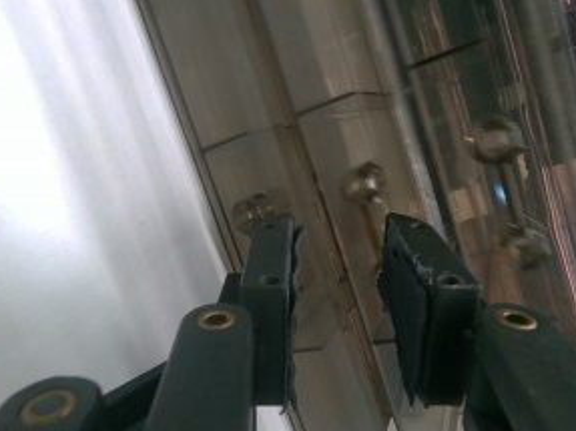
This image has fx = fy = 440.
### Point (374, 377) and point (434, 183): distance?
1. 5.4 centimetres
2. 3.0 centimetres
1. 5.4 centimetres

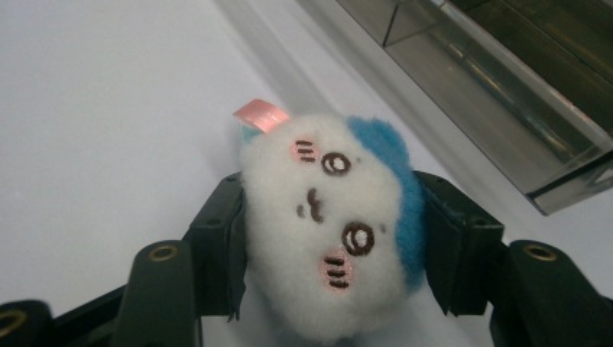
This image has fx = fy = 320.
### Point (382, 86) and point (299, 136): distance?
1. 8.3 centimetres
2. 4.4 centimetres
1. 8.3 centimetres

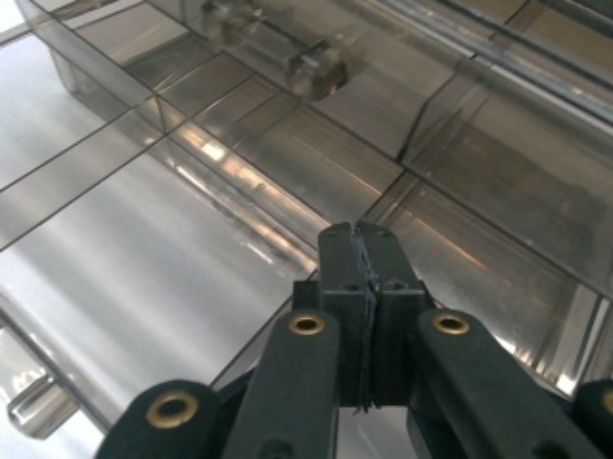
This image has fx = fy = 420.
### Point (566, 303) and point (476, 85): distance?
1. 59.7 centimetres
2. 6.4 centimetres
3. 28.3 centimetres
4. 13.5 centimetres
4. 13.5 centimetres

